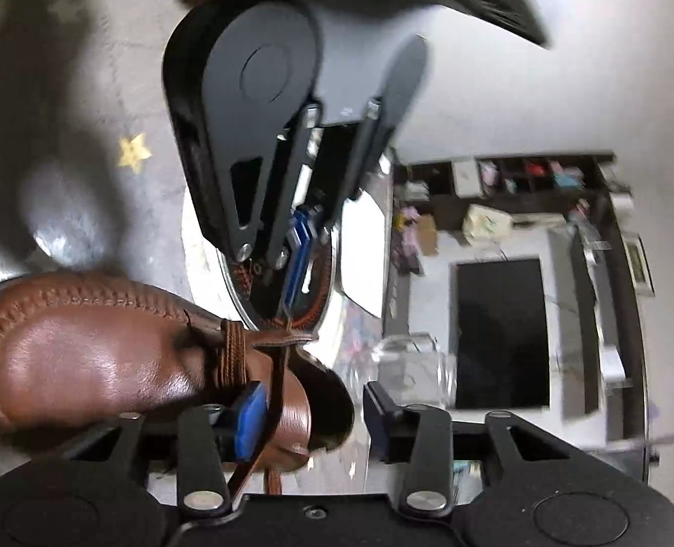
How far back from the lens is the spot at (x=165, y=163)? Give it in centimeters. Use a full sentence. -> Relative to the camera, the spot at (x=165, y=163) sits at a depth of 17.2 centimeters.
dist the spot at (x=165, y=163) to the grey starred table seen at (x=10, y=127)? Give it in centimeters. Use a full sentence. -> The spot at (x=165, y=163) and the grey starred table seen at (x=10, y=127) are 8.6 centimeters apart.
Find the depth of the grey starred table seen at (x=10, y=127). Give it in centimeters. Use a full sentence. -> The estimated depth of the grey starred table seen at (x=10, y=127) from the camera is 9.1 centimeters.
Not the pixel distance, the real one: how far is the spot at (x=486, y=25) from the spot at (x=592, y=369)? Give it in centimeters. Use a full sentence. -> Between the spot at (x=486, y=25) and the spot at (x=592, y=369), the distance is 204.3 centimeters.
